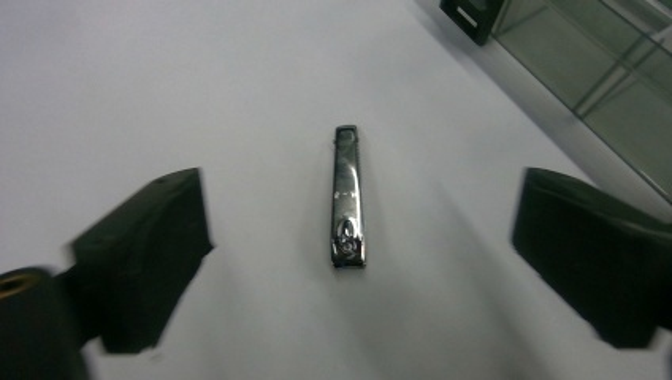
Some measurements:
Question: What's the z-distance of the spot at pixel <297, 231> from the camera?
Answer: Maybe 13.1 cm.

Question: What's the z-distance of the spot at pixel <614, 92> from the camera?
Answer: Maybe 11.0 cm.

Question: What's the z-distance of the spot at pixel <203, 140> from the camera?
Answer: Maybe 14.9 cm.

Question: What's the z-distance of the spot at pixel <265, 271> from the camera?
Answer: Maybe 12.7 cm.

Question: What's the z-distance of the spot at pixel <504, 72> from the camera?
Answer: Maybe 14.1 cm.

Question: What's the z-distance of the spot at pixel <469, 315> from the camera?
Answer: Maybe 11.3 cm.

